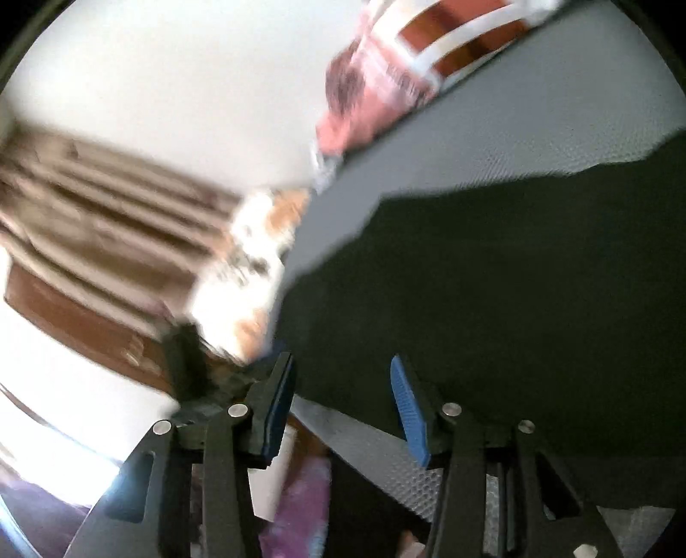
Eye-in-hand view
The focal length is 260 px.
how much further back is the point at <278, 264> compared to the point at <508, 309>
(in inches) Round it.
23
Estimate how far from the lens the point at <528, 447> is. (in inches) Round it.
2
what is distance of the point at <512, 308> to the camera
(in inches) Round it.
5
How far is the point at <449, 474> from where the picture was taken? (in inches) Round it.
2
